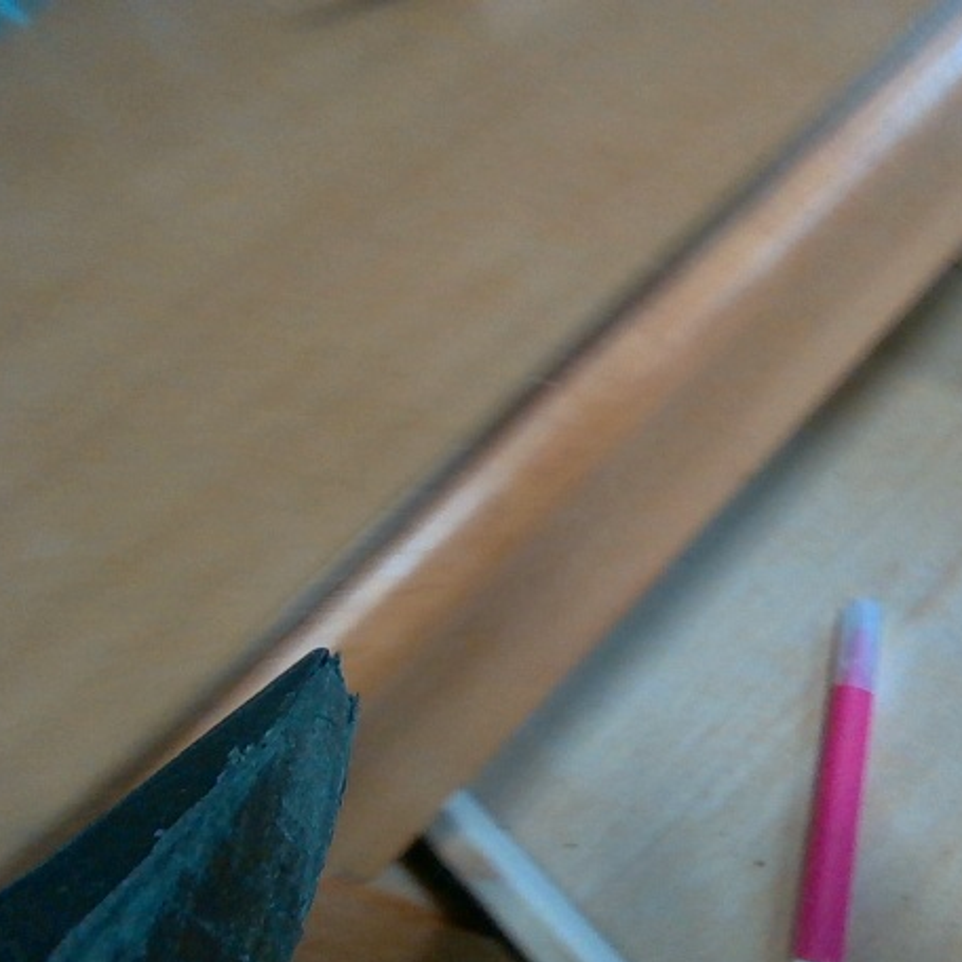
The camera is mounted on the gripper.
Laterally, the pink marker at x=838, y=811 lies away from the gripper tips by 7.1 cm to the right.
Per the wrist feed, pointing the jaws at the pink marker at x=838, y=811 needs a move down.
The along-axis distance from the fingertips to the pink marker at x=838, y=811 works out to 11.8 cm.
